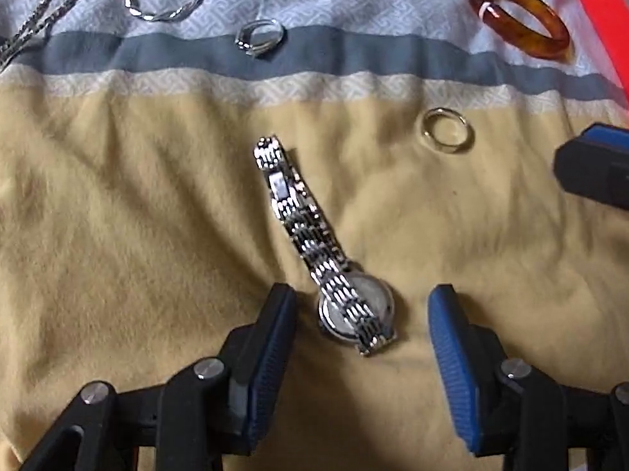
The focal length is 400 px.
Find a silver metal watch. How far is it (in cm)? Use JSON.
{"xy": [356, 304], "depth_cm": 11.1}
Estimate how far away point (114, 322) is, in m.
0.085
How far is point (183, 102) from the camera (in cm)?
12.6
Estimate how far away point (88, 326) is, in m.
0.082
